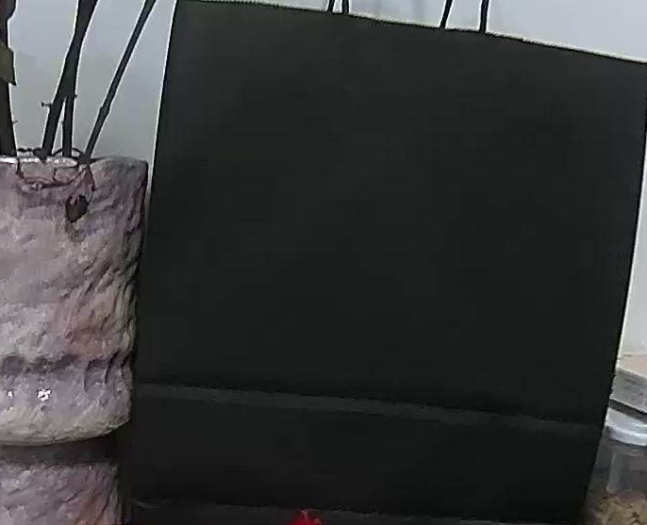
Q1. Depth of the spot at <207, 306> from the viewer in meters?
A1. about 0.350 meters

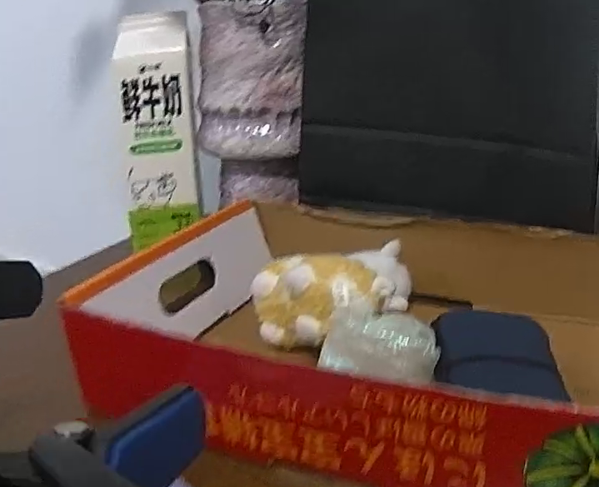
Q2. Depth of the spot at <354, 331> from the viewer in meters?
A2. about 0.327 meters

